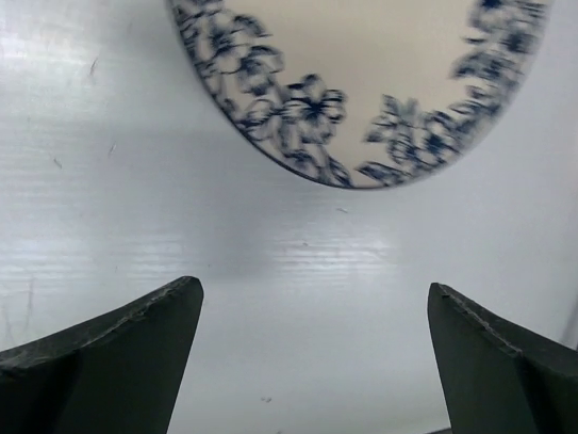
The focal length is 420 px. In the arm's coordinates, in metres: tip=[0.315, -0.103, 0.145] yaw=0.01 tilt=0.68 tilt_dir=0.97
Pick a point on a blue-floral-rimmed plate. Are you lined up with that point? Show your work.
Blue-floral-rimmed plate: at (363, 84)
Going straight down, the gripper lands at: (236, 207)
Error right in the picture ≈ 0.067 m
Error up in the picture ≈ 0.070 m
Picture right, in the arm's axes = (cos(yaw), sin(yaw)) = (cos(0.01), sin(0.01)) = (1.000, 0.010)
Picture up, in the arm's axes = (-sin(yaw), cos(yaw)) = (-0.010, 1.000)
Move = error right · picture right + error up · picture up = 0.067 · (1.000, 0.010) + 0.070 · (-0.010, 1.000) = (0.066, 0.071) m
Goal = tip + move = (0.315, -0.103) + (0.066, 0.071) = (0.381, -0.032) m
Length of the move = √(0.066² + 0.071²) = 0.097 m
Lined up (within 0.02 m)? 0.097 ≥ 0.02, so no
